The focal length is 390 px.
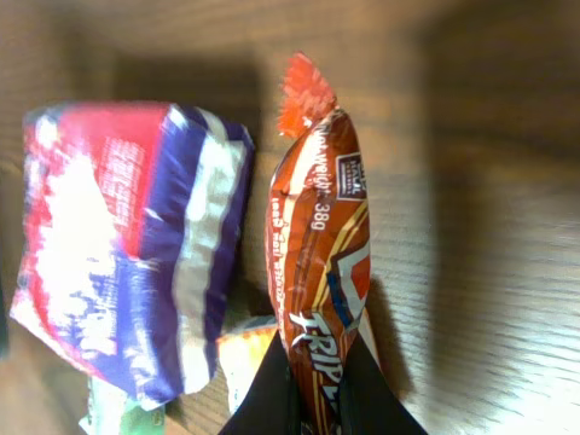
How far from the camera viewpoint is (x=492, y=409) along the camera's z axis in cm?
13.7

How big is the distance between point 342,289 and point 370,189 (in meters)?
0.084

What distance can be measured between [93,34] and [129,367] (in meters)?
0.216

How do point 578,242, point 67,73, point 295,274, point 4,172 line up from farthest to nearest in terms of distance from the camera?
1. point 4,172
2. point 67,73
3. point 578,242
4. point 295,274

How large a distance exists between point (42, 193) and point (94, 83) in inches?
4.39

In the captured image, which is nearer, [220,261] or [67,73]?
[220,261]

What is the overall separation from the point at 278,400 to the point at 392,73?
12.0 centimetres

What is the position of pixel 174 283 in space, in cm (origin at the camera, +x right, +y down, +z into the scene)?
(-4.9, 2.8, 17.0)

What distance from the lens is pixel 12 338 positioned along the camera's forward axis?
1.565ft

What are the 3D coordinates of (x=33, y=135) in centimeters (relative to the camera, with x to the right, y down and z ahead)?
(-13.1, -4.2, 20.5)

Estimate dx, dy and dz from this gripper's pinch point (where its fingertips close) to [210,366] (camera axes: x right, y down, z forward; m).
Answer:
(-0.041, 0.036, 0.092)

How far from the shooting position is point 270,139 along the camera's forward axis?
0.183 m

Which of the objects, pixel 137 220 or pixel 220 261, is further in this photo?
pixel 220 261

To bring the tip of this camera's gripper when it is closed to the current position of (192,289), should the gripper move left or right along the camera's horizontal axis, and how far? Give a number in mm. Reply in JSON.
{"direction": "left", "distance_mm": 48}

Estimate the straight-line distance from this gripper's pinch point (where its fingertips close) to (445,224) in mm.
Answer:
74

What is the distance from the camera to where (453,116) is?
0.427 ft

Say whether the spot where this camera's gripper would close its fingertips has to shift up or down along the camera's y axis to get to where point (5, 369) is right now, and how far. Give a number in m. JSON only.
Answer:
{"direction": "down", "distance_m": 0.161}

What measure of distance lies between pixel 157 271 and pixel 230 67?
4.02 inches

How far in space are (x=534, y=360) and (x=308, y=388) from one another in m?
0.096

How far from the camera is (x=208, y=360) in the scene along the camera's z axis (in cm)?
18.5

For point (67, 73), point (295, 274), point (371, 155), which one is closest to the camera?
point (295, 274)

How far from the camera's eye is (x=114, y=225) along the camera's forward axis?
6.49 inches

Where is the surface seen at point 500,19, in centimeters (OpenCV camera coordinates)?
(6.6, -6.1, 11.7)

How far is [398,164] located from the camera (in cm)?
14.5

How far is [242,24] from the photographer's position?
18.2 cm

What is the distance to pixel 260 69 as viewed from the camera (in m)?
0.180

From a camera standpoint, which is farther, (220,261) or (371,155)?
(220,261)
